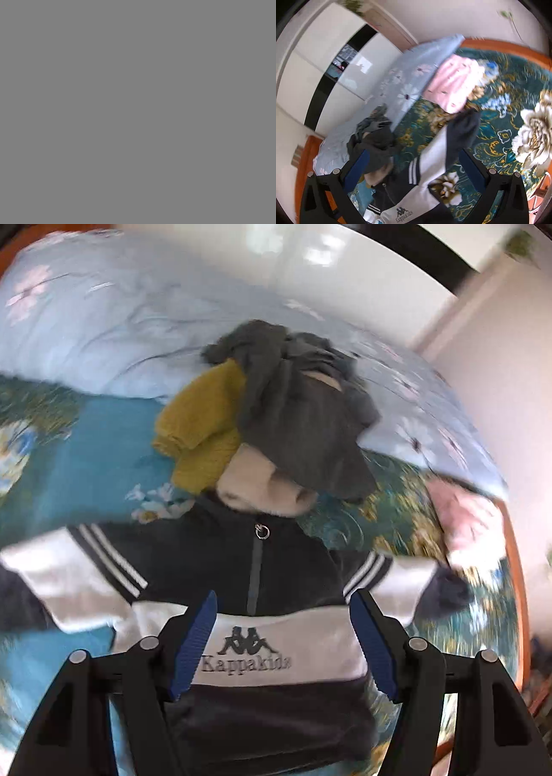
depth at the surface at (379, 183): 0.454 metres.
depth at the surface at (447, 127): 0.385 metres.
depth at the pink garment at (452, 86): 0.415 metres.
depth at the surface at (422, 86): 0.624 metres.
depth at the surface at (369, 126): 0.588 metres.
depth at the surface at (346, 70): 1.217 metres.
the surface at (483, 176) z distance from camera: 0.061 metres.
